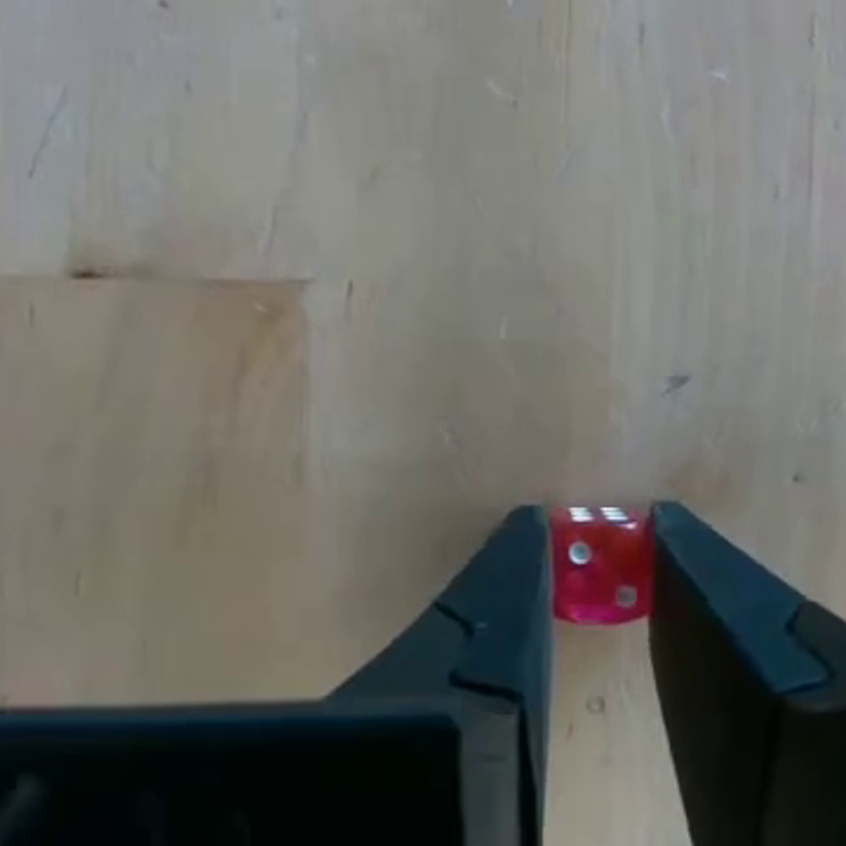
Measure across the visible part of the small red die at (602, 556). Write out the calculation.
True size ≈ 1.5 cm
Opposite edges: (602, 508), (602, 623)
Size in the image = 623 - 508 = 115 px
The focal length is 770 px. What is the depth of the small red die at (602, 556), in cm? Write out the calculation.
Distance from the camera = focal length * true size / size in the image = 770 * 1.5 / 115 = 10.0 cm
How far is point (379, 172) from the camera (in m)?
0.106
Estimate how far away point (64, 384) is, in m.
0.105
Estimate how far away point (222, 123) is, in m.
0.104
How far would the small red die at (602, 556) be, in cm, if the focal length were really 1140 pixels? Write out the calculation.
Distance from the camera = focal length * true size / size in the image = 1140 * 1.5 / 115 = 14.9 cm
